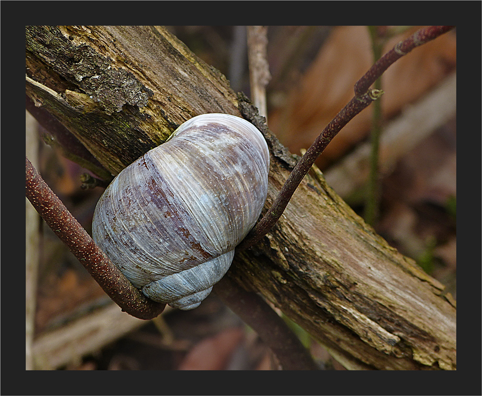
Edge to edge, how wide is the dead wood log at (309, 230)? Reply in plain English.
The dead wood log at (309, 230) is roughly 1.2 inches across.
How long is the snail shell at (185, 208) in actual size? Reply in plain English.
The object referred to as the snail shell at (185, 208) is roughly 1.4 inches long.
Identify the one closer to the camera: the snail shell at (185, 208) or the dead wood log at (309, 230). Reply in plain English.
Between the snail shell at (185, 208) and the dead wood log at (309, 230), the one closer to the camera is the snail shell.
